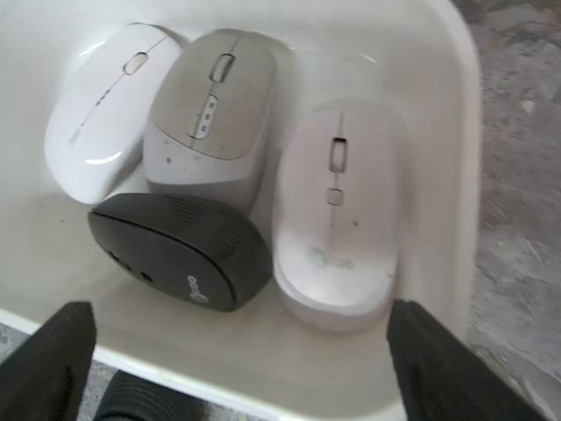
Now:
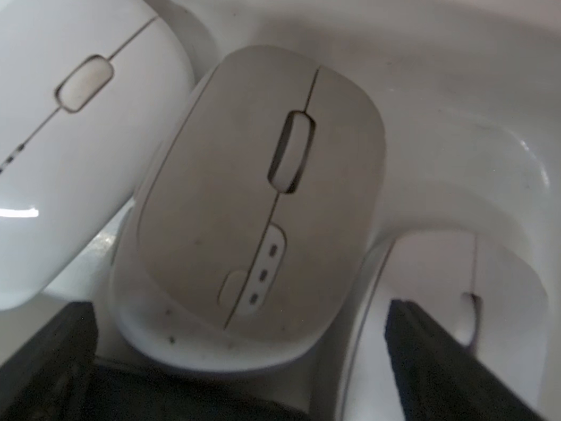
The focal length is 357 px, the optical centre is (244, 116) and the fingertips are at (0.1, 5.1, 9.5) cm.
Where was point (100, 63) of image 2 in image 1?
[142, 55]
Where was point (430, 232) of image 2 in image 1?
[317, 113]
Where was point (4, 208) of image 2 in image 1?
[99, 119]
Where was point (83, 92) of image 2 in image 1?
[134, 66]
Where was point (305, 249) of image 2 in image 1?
[228, 105]
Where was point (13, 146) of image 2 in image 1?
[104, 91]
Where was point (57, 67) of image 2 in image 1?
[124, 58]
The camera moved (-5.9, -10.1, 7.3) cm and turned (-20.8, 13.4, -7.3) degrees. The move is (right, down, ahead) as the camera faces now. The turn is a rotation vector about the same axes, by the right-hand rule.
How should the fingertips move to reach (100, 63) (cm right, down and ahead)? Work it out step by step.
Same point in image 1: (142, 55)
Lens distortion: small
With the camera's turn undone = (142, 55) rotated by (20.8, -13.4, 7.3) degrees = (38, -135)
Shift in y = -135 − 63 = -198 px
Pixels from centre = -135 − 116 = -251 px
Depth = (focal length × move down − pixels from centre × move ahead) / shift = (357 × (-10.1) − (-251) × 7.3) / (-198) = (-3605.7 − (-1832.3)) / (-198) = -1773.4 / (-198) = 9.0 cm
Right of the camera = (x − centre x) × depth / focal length = (100 − 244) × 9.0 / 357 = -3.6 cm
Down from the camera = (y − centre y) × depth / focal length = (63 − 116) × 9.0 / 357 = -1.3 cm
From the fingertips = (right, down, depth) − fingertips = (-3.6, -1.3, 9.0) − (0.1, 5.1, 9.5) = (-3.7, -6.4, -0.5) cm
Between the fingers? no
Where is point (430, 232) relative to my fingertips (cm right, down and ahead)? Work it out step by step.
Same point in image 1: (317, 113)
Lens distortion: small
With the camera's turn undone = (317, 113) rotated by (20.8, -13.4, 7.3) degrees = (242, -17)
Shift in y = -17 − 232 = -249 px
Pixels from centre = -17 − 116 = -133 px
Depth = (focal length × move down − pixels from centre × move ahead) / shift = (357 × (-10.1) − (-133) × 7.3) / (-249) = (-3605.7 − (-970.9)) / (-249) = -2634.8 / (-249) = 10.6 cm
Right of the camera ≈ 5.6 cm
Down from the camera ≈ 3.2 cm
From the fingertips = (right, down, depth) − fingertips = (5.6, 3.2, 10.6) − (0.1, 5.1, 9.5) = (5.5, -1.9, 1.1) cm
Between the fingers? no
